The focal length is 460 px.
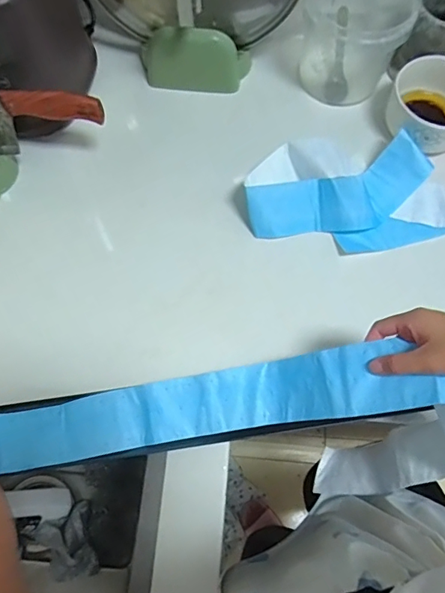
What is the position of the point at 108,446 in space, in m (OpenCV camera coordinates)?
(-0.128, 0.169, 0.507)

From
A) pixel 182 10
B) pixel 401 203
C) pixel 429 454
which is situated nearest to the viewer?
pixel 429 454

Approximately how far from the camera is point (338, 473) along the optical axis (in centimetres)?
62.5

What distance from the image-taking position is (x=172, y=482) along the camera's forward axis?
1.669ft

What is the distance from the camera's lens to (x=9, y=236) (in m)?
0.63

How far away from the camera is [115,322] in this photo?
0.60 m

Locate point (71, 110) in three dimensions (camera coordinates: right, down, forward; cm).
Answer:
(-18.4, -22.5, 58.0)

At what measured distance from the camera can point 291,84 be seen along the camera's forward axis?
0.75 m

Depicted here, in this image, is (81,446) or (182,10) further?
(182,10)

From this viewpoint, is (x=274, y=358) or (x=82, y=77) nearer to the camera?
(x=274, y=358)

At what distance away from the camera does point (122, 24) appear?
70.0cm

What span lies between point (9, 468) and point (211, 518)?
227 mm

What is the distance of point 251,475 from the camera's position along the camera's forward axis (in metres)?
1.24

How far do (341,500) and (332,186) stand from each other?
40.7 cm

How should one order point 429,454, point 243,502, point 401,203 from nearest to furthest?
point 429,454 < point 401,203 < point 243,502

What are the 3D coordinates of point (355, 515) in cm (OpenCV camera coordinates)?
(15.4, 25.5, 52.2)

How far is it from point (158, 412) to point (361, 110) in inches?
20.43

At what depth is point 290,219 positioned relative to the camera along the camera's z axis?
621 millimetres

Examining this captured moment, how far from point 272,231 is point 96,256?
0.789 ft

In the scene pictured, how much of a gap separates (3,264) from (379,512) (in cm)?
55.1

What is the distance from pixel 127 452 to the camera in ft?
1.67

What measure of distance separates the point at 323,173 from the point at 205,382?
30.7 cm

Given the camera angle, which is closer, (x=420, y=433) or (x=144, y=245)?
(x=420, y=433)
